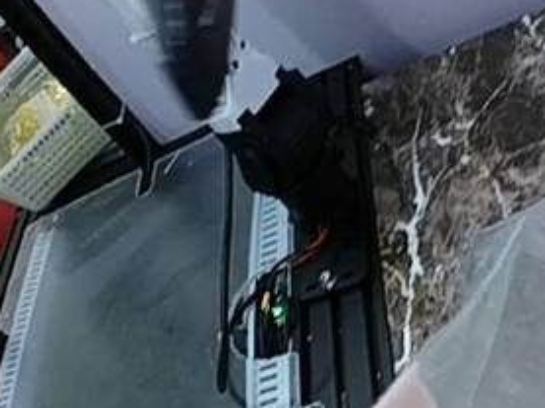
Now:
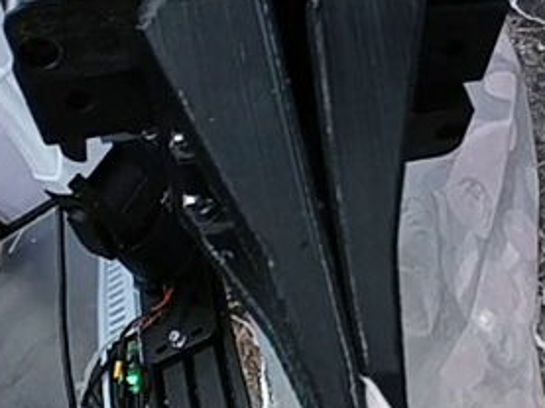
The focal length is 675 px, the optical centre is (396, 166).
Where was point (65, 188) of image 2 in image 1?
[235, 124]
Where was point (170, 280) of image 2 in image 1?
[325, 221]
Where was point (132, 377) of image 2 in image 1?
[278, 309]
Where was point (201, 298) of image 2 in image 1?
[355, 242]
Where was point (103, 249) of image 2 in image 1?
[270, 187]
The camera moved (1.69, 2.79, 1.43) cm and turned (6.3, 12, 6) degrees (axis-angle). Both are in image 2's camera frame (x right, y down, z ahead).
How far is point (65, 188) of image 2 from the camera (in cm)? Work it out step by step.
Same point in image 1: (235, 124)
Lens distortion: too large to triangulate
Depth by eye ≈ 44.4 cm
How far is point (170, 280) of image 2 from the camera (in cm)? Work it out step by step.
Same point in image 1: (325, 221)
Lens distortion: too large to triangulate
Depth by eye ≈ 54.5 cm
